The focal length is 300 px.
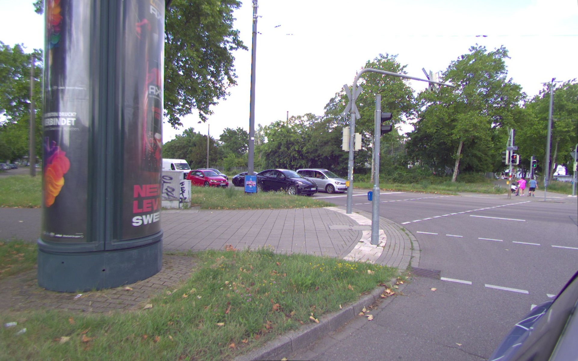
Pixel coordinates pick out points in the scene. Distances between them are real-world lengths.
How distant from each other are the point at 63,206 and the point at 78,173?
45 centimetres

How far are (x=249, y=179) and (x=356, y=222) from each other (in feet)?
24.8

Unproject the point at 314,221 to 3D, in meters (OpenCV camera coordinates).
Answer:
(0.90, 1.32, 9.18)

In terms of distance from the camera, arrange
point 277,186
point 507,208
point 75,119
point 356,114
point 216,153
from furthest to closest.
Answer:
1. point 216,153
2. point 277,186
3. point 507,208
4. point 356,114
5. point 75,119

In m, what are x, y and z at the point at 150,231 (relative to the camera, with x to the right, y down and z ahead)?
(-3.43, 1.33, 7.61)

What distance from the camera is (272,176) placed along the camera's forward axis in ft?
61.9

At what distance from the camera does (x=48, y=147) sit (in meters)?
3.77

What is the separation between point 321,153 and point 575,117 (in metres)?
30.0

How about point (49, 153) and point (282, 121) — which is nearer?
point (49, 153)

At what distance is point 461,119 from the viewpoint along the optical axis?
28962mm

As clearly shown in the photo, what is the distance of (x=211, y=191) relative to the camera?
17.2 meters

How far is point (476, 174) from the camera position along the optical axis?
3915 centimetres

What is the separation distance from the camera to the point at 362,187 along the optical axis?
2515 centimetres

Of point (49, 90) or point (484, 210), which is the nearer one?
point (49, 90)

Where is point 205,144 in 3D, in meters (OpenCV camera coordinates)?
(-18.63, -7.38, 69.93)

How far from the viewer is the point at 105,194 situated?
12.0 feet

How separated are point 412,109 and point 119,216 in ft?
115

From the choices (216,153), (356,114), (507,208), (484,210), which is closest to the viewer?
(356,114)

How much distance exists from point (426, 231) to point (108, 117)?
7.73 metres

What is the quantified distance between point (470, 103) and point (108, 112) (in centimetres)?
3752

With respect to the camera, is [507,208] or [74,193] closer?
[74,193]

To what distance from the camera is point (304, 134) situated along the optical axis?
143 ft

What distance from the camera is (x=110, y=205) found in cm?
372
